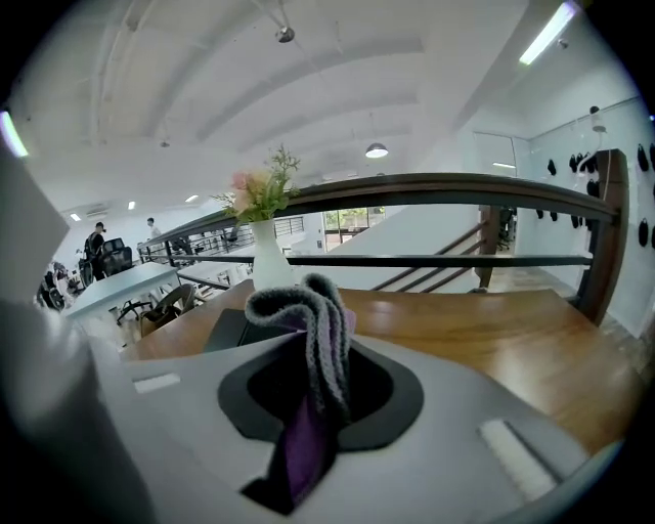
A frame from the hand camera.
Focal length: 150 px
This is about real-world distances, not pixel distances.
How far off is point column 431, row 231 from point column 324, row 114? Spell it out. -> four hundred thirty-five centimetres
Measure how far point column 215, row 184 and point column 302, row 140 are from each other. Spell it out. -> three hundred thirty-three centimetres
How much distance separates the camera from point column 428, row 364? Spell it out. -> six centimetres
